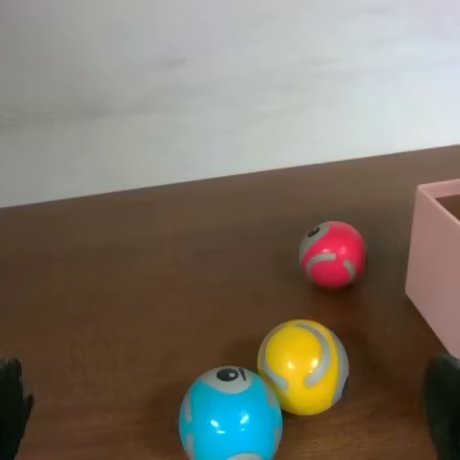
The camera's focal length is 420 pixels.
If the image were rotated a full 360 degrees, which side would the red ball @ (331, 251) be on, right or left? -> right
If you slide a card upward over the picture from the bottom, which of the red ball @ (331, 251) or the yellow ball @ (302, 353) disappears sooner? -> the yellow ball
